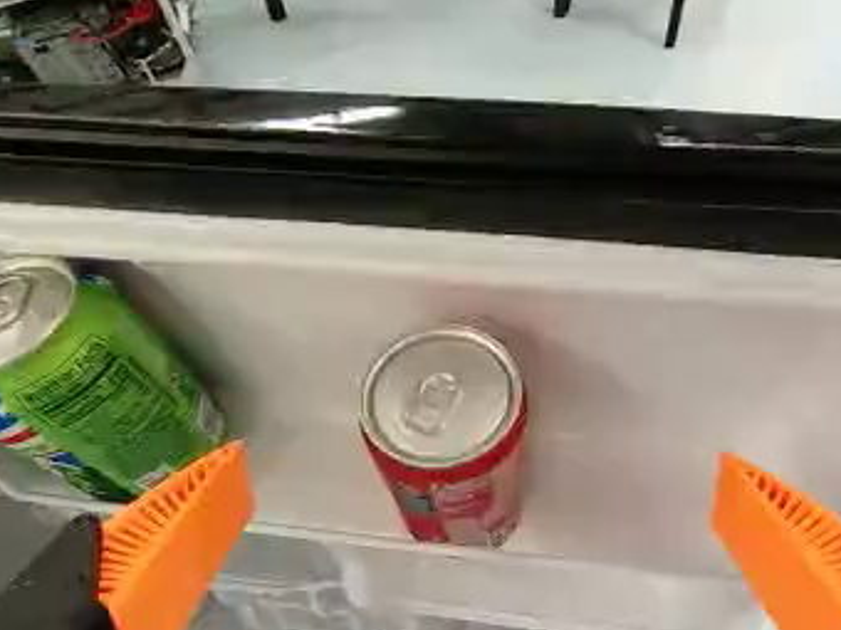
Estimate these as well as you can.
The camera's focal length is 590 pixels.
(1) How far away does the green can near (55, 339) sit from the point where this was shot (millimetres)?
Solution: about 209 mm
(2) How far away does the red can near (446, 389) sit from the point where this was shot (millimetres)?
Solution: about 213 mm
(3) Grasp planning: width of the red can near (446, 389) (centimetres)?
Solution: about 5.5 cm
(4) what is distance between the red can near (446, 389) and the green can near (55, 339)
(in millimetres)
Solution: about 140 mm
